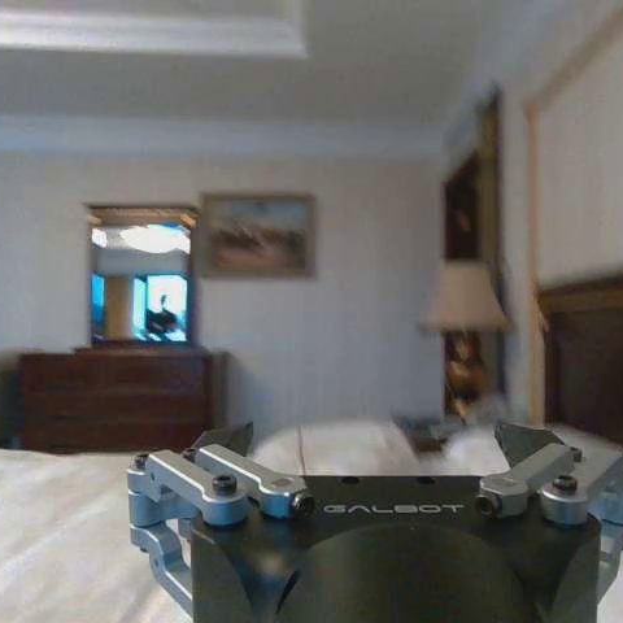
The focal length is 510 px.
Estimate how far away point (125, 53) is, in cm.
270.1
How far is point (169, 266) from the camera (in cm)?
356.6
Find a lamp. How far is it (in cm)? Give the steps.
Location: (465, 305)
Endpoints: (445, 263), (485, 386)
Size in the image = √((485 - 445)² + (386 - 263)²) = 129 px
Actual size ≈ 60.7 cm
Depth = focal length · actual size / size in the image = 510 · 60.7 / 129 = 240.0 cm
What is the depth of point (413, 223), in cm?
372.4
